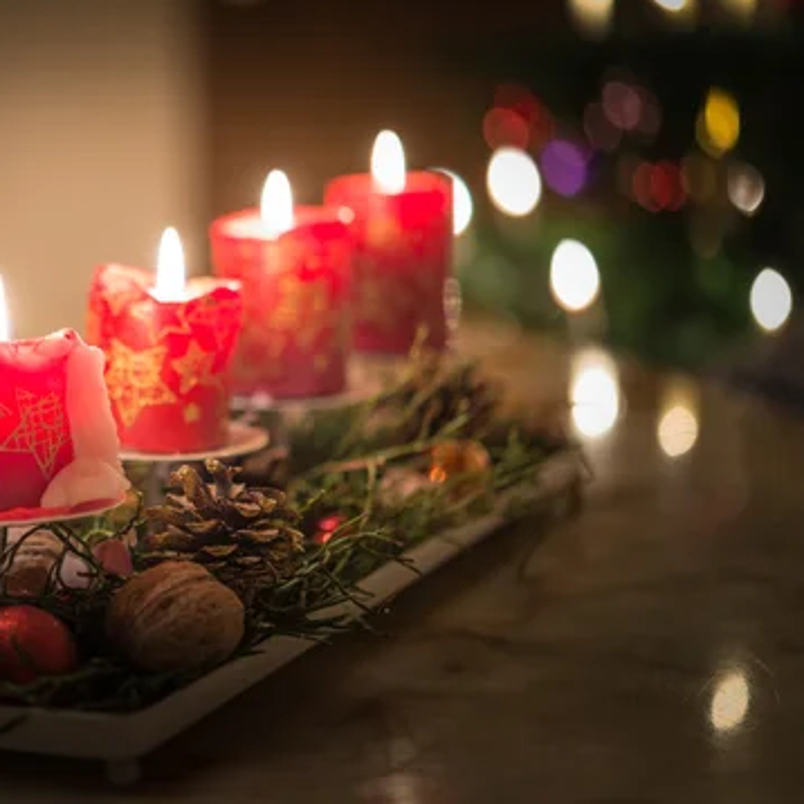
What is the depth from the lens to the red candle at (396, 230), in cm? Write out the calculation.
Edge pixels: (384, 130), (384, 357)
Physical size across the line of sight ≈ 8.5 cm
Size in pixels = 357 - 130 = 227 px
Focal length ≈ 2920 px
Depth = focal length * physical size / size in pixels = 2920 * 8.5 / 227 = 109.3 cm
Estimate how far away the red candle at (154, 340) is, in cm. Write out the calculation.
Edge pixels: (167, 227), (167, 454)
Physical size across the line of sight ≈ 7.1 cm
Size in pixels = 454 - 227 = 227 px
Depth = focal length * physical size / size in pixels = 2920 * 7.1 / 227 = 91.3 cm
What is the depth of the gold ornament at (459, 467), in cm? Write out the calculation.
Edge pixels: (427, 470), (489, 470)
Physical size across the line of sight ≈ 2.2 cm
Size in pixels = 489 - 427 = 62 px
Depth = focal length * physical size / size in pixels = 2920 * 2.2 / 62 = 103.6 cm
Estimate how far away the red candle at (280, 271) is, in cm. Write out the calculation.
Edge pixels: (278, 168), (289, 400)
Physical size across the line of sight ≈ 7.9 cm
Size in pixels = sqrt((289 - 278)^2 + (400 - 168)^2) = 232 px
Depth = focal length * physical size / size in pixels = 2920 * 7.9 / 232 = 99.4 cm
